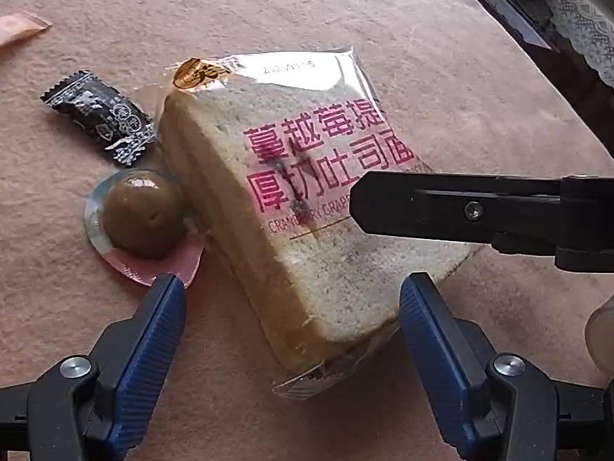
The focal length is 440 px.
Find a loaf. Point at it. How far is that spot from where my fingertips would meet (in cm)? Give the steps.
Where the fingertips would meet: pixel (294, 281), depth ≈ 13.1 cm
Loaf: pixel (266, 162), depth ≈ 13.5 cm
Ahead = object depth - fingertip depth = 13.5 - 13.1 = 0.4 cm
Right of the fingertips ≈ -0.9 cm
Down from the fingertips ≈ -3.7 cm
Straight-line distance = sqrt(ahead^2 + right^2 + down^2) = sqrt(0.4^2 + (-0.9)^2 + (-3.7)^2) = 3.8 cm
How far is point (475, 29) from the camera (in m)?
0.427
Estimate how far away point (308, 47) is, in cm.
26.3
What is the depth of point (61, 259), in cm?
12.2
